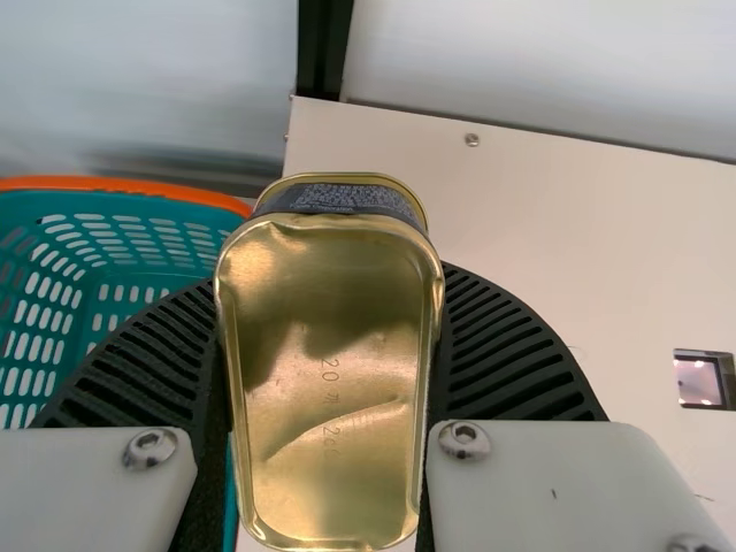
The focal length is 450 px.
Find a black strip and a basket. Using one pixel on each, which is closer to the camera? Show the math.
Black strip: pixel (323, 17), depth ≈ 33.1 cm
Basket: pixel (93, 247), depth ≈ 47.7 cm
Comparison: 33.1 < 47.7
Answer: black strip
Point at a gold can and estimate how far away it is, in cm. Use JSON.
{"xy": [330, 282], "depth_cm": 9.6}
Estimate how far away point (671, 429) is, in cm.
37.6
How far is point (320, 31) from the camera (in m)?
0.342
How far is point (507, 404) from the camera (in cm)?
8.2
